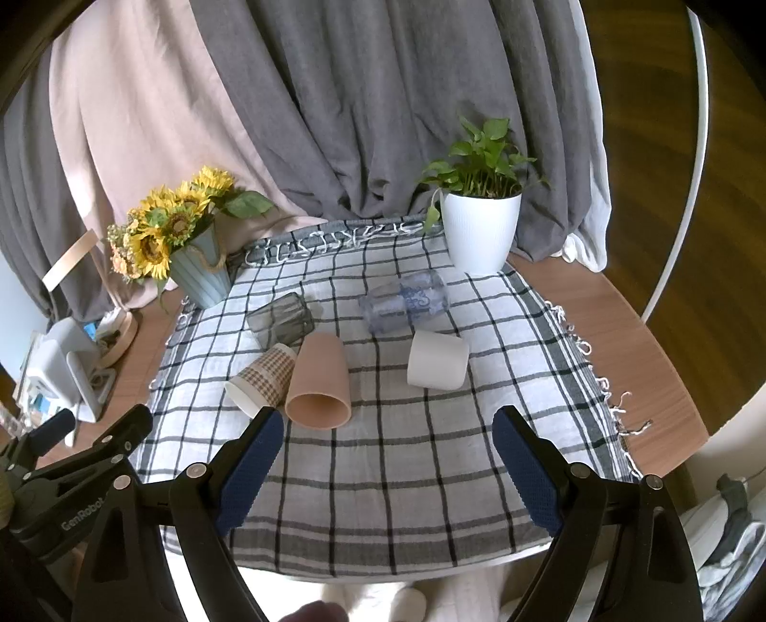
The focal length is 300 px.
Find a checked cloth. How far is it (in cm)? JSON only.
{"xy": [408, 489], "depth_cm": 27.5}
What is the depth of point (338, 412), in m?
0.339
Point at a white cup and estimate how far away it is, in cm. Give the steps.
Pixel: (437, 363)
Edge pixels: (409, 356), (466, 366)
Span in pixels = sqrt((466 - 409)**2 + (366 - 356)**2) = 58 px
Real span ~ 6.5 cm
Distance = focal length * real span / span in pixels = 300 * 6.5 / 58 = 33.6 cm
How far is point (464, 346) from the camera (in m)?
0.329
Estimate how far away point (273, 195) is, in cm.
59.2
